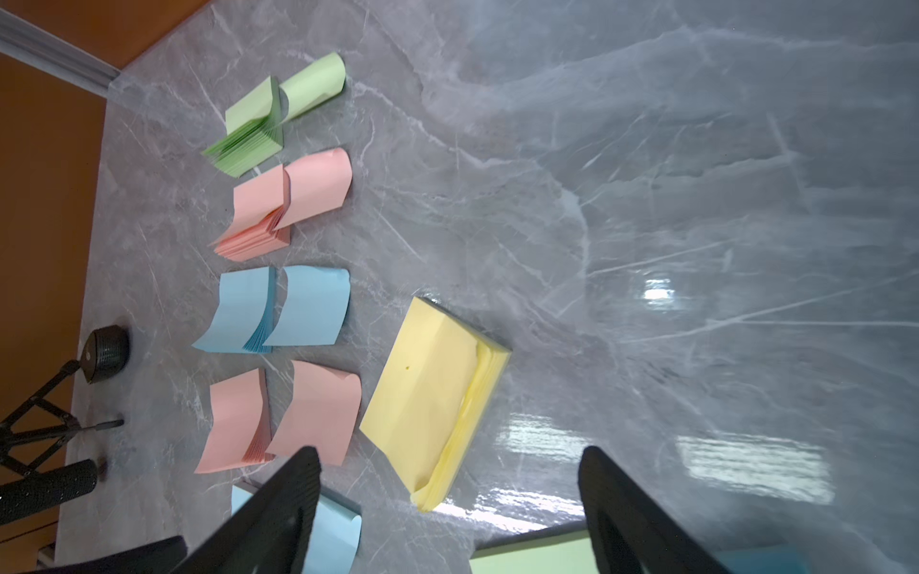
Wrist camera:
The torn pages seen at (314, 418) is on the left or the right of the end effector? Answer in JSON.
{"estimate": "left"}

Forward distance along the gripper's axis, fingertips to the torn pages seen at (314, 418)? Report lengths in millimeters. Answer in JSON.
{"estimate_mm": 125}

